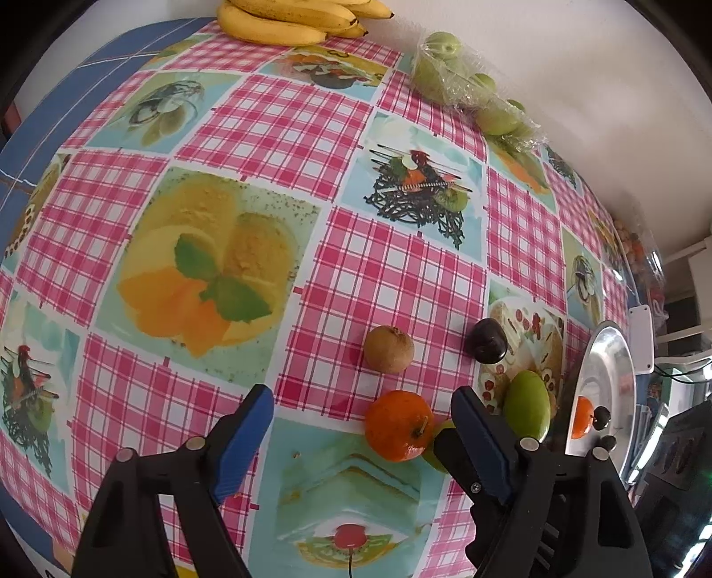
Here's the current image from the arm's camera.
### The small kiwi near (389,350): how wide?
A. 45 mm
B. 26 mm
B.

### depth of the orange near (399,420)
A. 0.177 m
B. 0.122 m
B.

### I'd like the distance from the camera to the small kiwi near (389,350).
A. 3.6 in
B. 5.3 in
B.

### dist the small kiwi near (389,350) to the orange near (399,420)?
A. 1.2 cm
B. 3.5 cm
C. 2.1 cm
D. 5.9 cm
B.

